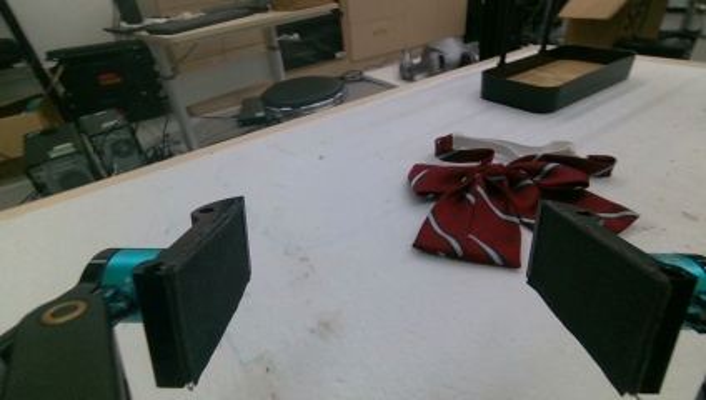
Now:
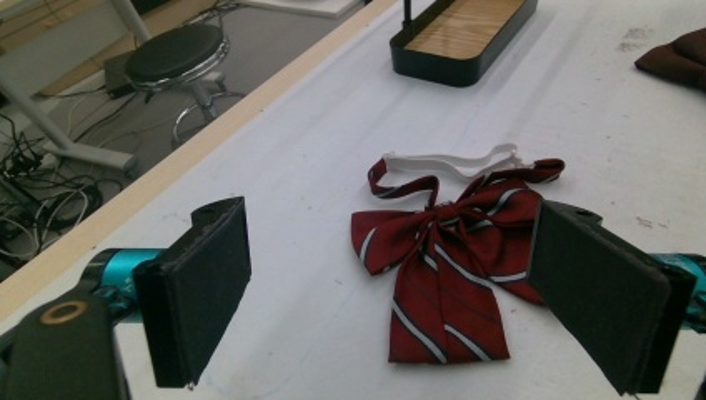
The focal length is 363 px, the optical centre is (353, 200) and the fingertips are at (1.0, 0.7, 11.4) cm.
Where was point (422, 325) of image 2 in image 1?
[449, 231]
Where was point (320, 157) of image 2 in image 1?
[400, 133]
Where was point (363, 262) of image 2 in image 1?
[413, 188]
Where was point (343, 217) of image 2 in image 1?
[406, 167]
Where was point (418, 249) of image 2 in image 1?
[462, 188]
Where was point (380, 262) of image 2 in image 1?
[426, 189]
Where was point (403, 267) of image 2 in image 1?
[446, 196]
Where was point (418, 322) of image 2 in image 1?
[446, 228]
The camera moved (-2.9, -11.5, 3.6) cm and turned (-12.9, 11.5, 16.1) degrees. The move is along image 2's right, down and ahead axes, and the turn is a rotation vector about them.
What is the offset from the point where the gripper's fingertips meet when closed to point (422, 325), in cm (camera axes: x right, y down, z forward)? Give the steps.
Match in image 1: (449, 231)
Lens distortion: small
With the camera's turn undone = (449, 231) rotated by (12.9, -11.5, -16.1) degrees = (369, 133)
Disparity in y = 133 - 325 = -192 px
Pixels from centre = 133 - 200 = -67 px
Depth = (focal length * move down - pixels from centre * move ahead) / disparity = (363 * (-11.5) - (-67) * 3.6) / (-192) = (-4174.5 - (-241.2)) / (-192) = -3933.3 / (-192) = 20.5 cm
Right of the camera = (x - centre x) * depth / focal length = (422 - 353) * 20.5 / 363 = 3.9 cm
Down from the camera = (y - centre y) * depth / focal length = (325 - 200) * 20.5 / 363 = 7.1 cm
From the fingertips = (right, down, depth) - fingertips = (3.9, 7.1, 20.5) - (1.0, 0.7, 11.4) = (2.9, 6.4, 9.1) cm
If I closed now, would that point be between the fingertips? no
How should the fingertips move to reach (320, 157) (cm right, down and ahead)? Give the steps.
Match in image 1: (400, 133)
Lens distortion: small
With the camera's turn undone = (400, 133) rotated by (12.9, -11.5, -16.1) degrees = (294, 43)
Disparity in y = 43 - 157 = -114 px
Pixels from centre = 43 - 200 = -157 px
Depth = (focal length * move down - pixels from centre * move ahead) / disparity = (363 * (-11.5) - (-157) * 3.6) / (-114) = (-4174.5 - (-565.2)) / (-114) = -3609.3 / (-114) = 31.7 cm
Right of the camera = (x - centre x) * depth / focal length = (320 - 353) * 31.7 / 363 = -2.9 cm
Down from the camera = (y - centre y) * depth / focal length = (157 - 200) * 31.7 / 363 = -3.8 cm
From the fingertips = (right, down, depth) - fingertips = (-2.9, -3.8, 31.7) - (1.0, 0.7, 11.4) = (-3.9, -4.5, 20.3) cm
If I closed now, would that point be between the fingertips? no
